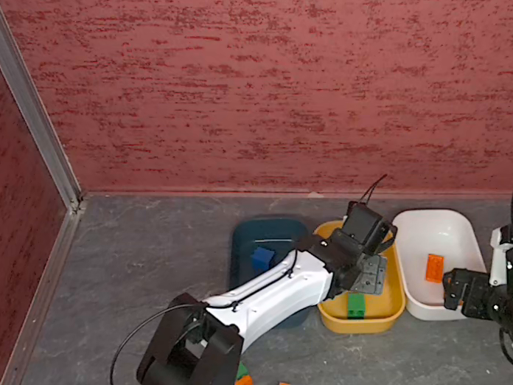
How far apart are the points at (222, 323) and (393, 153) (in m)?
0.724
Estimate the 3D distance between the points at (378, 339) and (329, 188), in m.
0.411
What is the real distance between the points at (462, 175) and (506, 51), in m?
0.310
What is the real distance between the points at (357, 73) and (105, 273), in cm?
64.8
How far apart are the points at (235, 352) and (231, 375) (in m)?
0.036
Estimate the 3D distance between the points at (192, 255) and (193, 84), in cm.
34.9
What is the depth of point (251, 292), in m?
0.613
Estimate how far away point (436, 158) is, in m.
1.181
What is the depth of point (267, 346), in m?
0.994
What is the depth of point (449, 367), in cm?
97.1
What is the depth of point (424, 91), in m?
1.044
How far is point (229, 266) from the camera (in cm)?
102.8
